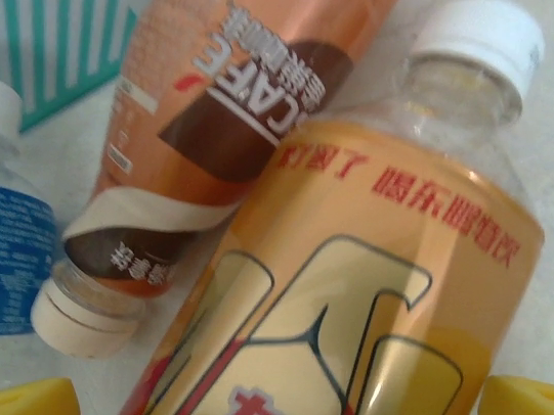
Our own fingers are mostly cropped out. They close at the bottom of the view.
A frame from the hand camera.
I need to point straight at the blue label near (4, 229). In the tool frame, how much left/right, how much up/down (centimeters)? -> 8.4 left and 2.3 up
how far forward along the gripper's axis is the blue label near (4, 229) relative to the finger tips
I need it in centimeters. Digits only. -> 4.5
